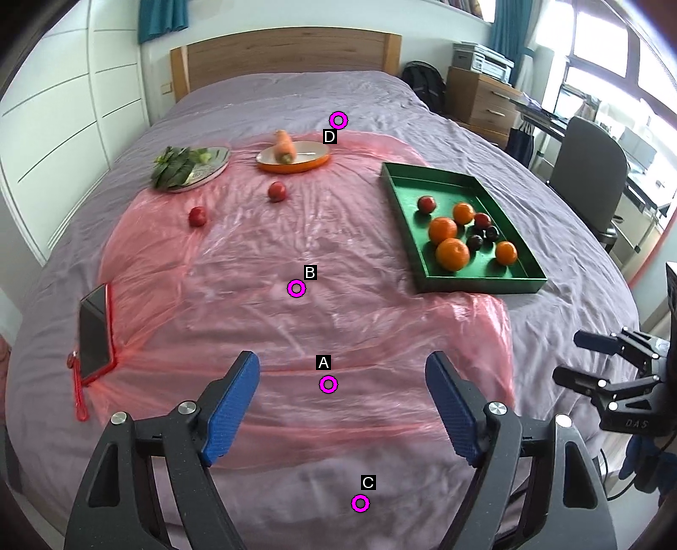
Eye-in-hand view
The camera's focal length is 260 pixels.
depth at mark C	16.1 cm
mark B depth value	30.1 cm
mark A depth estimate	23.2 cm
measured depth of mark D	76.6 cm
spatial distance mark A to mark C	11.7 cm
